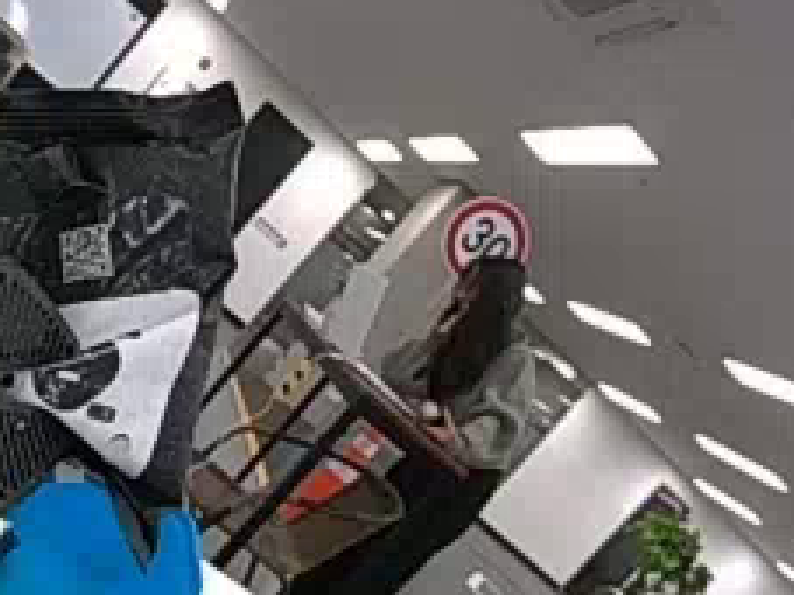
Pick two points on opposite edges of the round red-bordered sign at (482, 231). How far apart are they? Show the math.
Actual size ≈ 37.8 cm
Endpoints: (448, 237), (527, 225)
Size in the image = √((527 − 448)² + (237 − 225)²) = 80 px
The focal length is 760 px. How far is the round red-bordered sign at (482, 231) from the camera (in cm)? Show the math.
Depth = focal length × actual size ÷ size in the image = 760 × 37.8 ÷ 80 = 359.1 cm
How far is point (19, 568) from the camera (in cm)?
54.6
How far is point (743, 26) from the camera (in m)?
2.591
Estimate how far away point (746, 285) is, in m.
4.020
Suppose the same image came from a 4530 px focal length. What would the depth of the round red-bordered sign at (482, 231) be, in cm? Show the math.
Depth = focal length × actual size ÷ size in the image = 4530 × 37.8 ÷ 80 = 2140.4 cm
